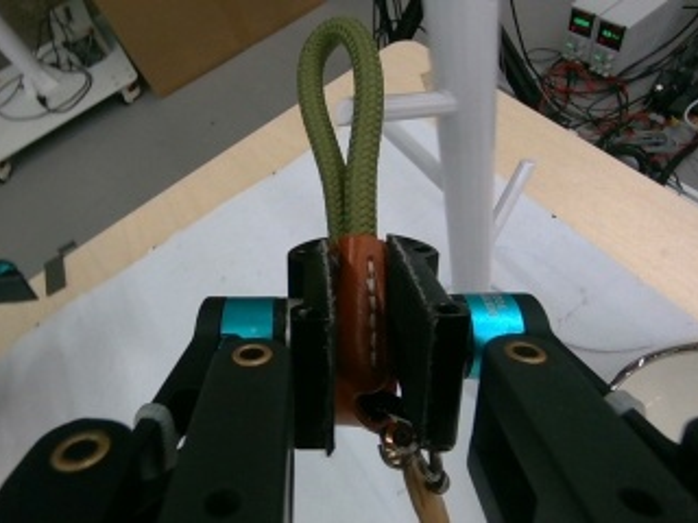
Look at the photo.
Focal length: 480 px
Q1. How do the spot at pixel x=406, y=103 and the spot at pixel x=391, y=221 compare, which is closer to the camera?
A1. The spot at pixel x=406, y=103

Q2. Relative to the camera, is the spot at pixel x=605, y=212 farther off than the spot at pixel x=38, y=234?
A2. No

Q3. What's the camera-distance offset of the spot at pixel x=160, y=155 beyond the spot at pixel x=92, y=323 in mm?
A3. 1138 mm

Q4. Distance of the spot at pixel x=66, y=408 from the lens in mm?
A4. 347 mm

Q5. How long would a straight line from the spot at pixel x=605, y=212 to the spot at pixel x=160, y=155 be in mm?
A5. 1455 mm

